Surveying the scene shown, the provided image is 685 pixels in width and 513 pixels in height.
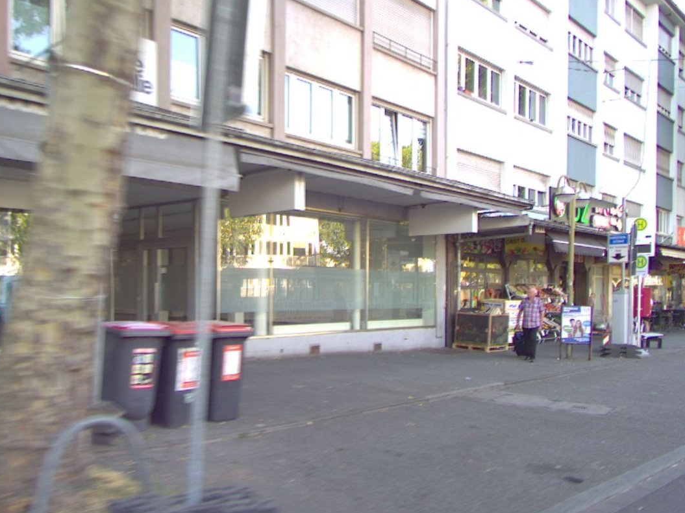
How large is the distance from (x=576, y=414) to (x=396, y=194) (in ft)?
25.6

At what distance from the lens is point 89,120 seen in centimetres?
338

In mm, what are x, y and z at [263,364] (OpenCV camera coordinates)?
(-1406, 1838, 11271)

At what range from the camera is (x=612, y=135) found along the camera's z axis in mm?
29660

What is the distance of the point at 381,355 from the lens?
14137 millimetres

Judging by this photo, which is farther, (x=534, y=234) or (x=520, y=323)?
(x=534, y=234)

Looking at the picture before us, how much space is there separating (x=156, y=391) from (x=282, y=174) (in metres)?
5.58

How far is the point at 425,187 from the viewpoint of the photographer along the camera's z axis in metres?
13.4

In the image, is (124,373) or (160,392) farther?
(160,392)

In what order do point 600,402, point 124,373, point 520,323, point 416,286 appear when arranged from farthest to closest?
point 416,286 → point 520,323 → point 600,402 → point 124,373

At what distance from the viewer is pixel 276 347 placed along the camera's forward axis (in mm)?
13038

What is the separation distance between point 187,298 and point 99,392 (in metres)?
6.62

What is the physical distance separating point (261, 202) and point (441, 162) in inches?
318

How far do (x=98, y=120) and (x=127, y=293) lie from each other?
34.4 ft

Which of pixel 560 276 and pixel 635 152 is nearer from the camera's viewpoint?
pixel 560 276

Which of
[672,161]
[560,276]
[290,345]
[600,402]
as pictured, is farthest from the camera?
[672,161]

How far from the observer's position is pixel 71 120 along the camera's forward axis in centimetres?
333

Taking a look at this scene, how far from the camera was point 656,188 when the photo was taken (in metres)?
32.7

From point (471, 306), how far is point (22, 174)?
13732 millimetres

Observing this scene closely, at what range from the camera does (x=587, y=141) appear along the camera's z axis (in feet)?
85.5

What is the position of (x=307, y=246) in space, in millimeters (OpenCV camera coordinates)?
(-1207, -325, 21615)

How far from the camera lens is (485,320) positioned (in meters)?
17.7

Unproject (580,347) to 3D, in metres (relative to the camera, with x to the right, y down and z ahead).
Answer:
(6.42, 2.46, 18.97)
